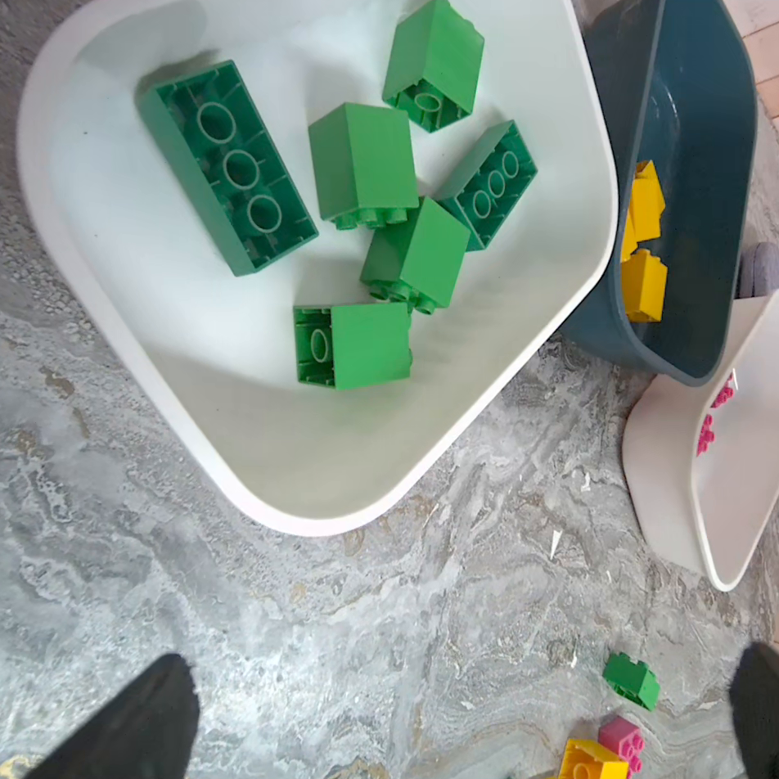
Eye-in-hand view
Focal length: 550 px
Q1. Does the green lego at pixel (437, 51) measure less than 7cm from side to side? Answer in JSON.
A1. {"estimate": true}

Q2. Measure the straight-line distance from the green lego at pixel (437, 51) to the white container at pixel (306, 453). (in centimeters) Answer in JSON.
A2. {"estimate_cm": 17.7}

